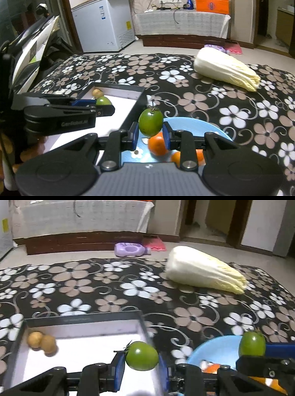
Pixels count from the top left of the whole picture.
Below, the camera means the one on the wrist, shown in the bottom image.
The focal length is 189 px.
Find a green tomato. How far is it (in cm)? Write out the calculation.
Location: (142, 359)
Edge pixels: (142, 341), (142, 370)
Size in the image = 370 - 341 = 29 px
Actual size: about 2.6 cm
Distance = focal length * actual size / size in the image = 189 * 2.6 / 29 = 16.9 cm
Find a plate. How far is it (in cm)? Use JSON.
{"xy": [216, 349], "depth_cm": 24.7}
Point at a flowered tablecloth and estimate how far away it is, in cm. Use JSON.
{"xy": [92, 285], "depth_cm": 38.7}
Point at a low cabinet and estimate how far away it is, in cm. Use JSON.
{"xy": [87, 217], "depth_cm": 144.0}
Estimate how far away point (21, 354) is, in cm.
20.8
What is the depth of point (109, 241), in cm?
162.7
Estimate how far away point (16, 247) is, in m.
1.692
